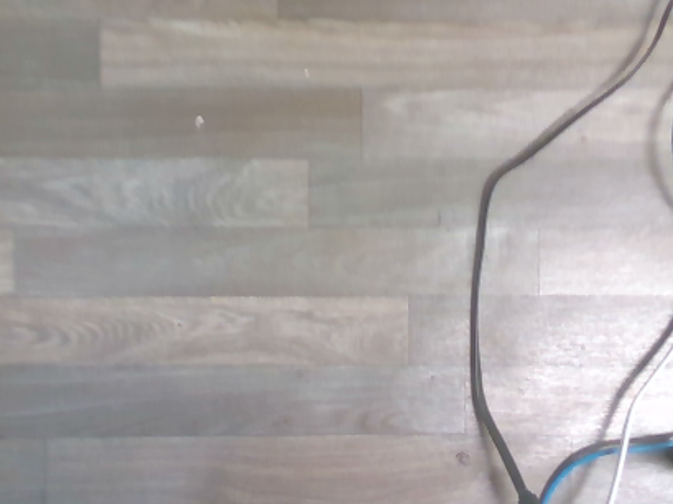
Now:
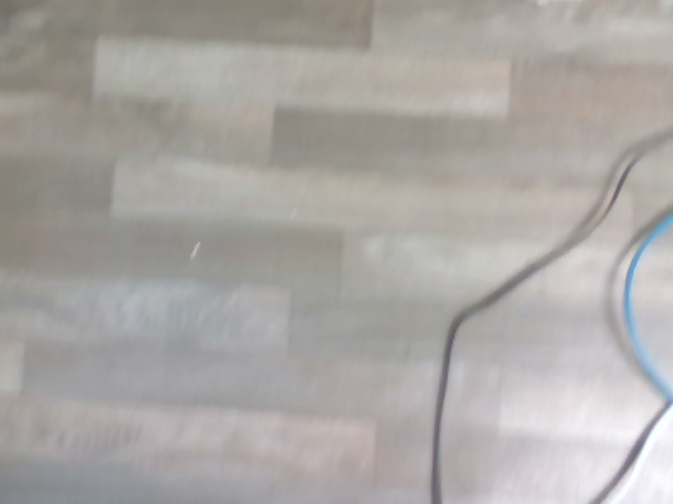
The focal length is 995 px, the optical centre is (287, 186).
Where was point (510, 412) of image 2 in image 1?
[551, 275]
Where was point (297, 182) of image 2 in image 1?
[307, 38]
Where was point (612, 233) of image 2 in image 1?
[655, 73]
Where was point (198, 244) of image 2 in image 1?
[201, 115]
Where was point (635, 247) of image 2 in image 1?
out of view
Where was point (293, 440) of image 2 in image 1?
[321, 321]
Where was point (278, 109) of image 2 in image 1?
out of view
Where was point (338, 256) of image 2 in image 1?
[358, 118]
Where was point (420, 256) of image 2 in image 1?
[448, 113]
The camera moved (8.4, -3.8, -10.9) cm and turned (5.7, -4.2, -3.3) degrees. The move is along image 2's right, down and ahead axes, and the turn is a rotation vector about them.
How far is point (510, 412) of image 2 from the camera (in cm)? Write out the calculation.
In image 1: (551, 275)
Lens distortion: small
Without the rotation = (551, 275) rotated by (-5.7, 4.2, 3.3) degrees = (627, 397)
Disparity in x = 627 - 510 = 117 px
Pixels from centre = 627 - 287 = 340 px
Depth = (focal length * move right - pixels from centre * move ahead) / disparity = (995 * 8.4 - 340 * (-10.9)) / 117 = (8358 - (-3706)) / 117 = 12064 / 117 = 103.1 cm
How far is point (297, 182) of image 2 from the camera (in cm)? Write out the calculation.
In image 1: (307, 38)
Lens distortion: small
Without the rotation = (307, 38) rotated by (-5.7, 4.2, 3.3) degrees = (385, 141)
Disparity in x = 385 - 297 = 88 px
Pixels from centre = 385 - 287 = 98 px
Depth = (focal length * move right - pixels from centre * move ahead) / disparity = (995 * 8.4 - 98 * (-10.9)) / 88 = (8358 - (-1068.2)) / 88 = 9426.2 / 88 = 107.1 cm
